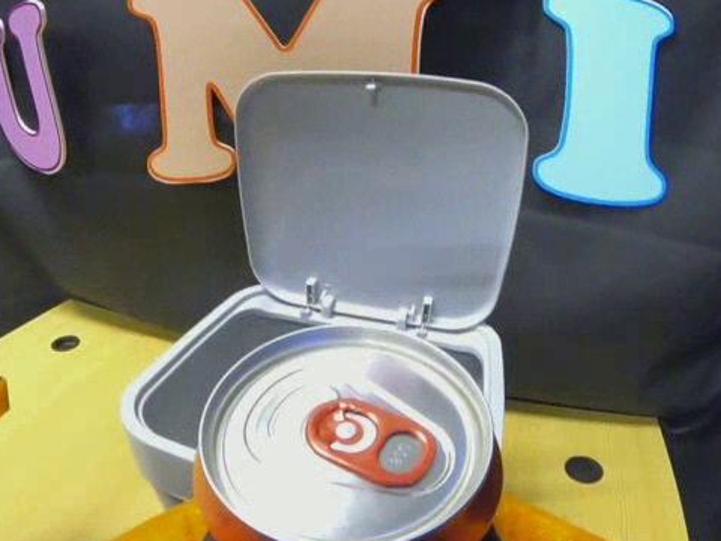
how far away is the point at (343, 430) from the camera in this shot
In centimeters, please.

Around 9.0 cm

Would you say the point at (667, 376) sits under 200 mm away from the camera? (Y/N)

N

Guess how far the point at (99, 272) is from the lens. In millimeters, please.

Around 688 mm

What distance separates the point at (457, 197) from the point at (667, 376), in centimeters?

Around 47.9 cm

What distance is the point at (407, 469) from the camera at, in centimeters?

Around 8.5 cm

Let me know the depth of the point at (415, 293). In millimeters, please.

Around 336 mm

